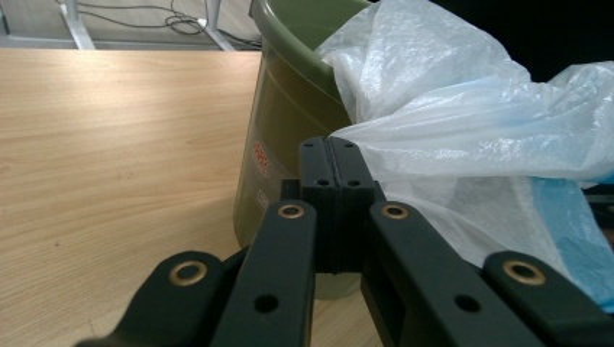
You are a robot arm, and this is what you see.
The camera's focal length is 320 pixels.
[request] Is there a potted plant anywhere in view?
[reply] No, there is no potted plant in view.
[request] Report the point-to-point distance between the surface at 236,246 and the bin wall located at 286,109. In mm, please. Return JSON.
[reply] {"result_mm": 160}
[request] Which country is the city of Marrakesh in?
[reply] Marrakesh is in Morocco.
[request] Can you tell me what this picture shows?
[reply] A black gripper with its fingers closed is in front of an olive-green bin with a translucent plastic bag hanging over its rim, all above a light wood surface.
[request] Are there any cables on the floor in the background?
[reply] Yes, dark cables.
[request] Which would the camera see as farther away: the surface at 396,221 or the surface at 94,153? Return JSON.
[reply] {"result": "surface at 94,153"}
